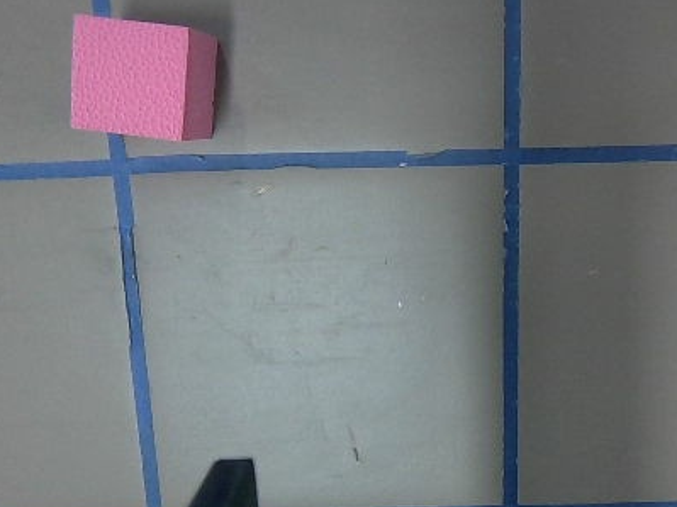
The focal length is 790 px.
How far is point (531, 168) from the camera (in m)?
0.491
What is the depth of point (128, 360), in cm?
51.8
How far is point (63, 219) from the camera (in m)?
0.497
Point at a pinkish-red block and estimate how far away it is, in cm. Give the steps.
Location: (139, 75)
Edge pixels: (72, 71), (217, 88)
Apparent span = sqrt((217 - 72)^2 + (88 - 71)^2) = 146 px
Physical span: about 8.0 cm
Distance = focal length * physical span / apparent span = 790 * 8.0 / 146 = 43.3 cm
